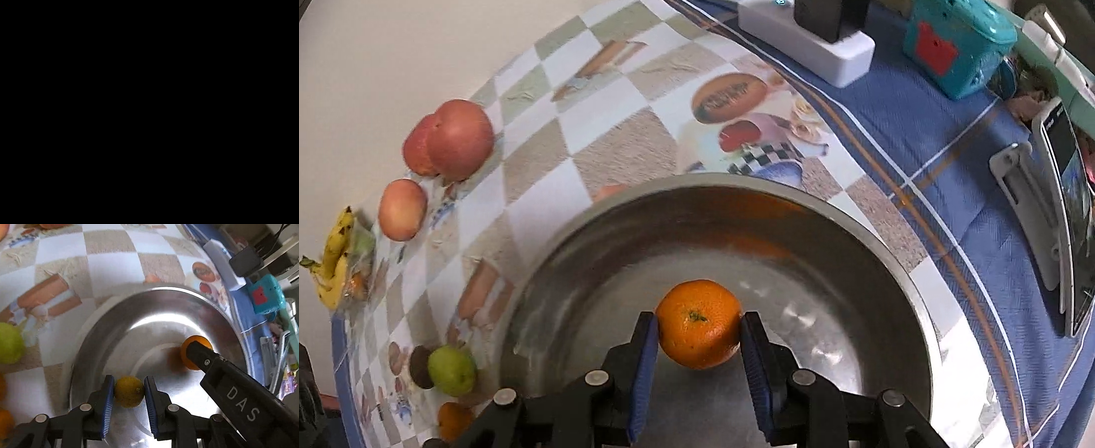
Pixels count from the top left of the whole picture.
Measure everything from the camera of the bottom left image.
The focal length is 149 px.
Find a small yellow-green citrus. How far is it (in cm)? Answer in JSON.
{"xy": [129, 395], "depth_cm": 11.2}
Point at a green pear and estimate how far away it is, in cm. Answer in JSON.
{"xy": [2, 342], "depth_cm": 9.5}
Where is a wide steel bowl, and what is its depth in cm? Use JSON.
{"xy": [149, 296], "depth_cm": 14.5}
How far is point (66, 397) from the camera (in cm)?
10.2
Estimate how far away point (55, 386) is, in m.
0.129
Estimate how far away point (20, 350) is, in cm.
11.1
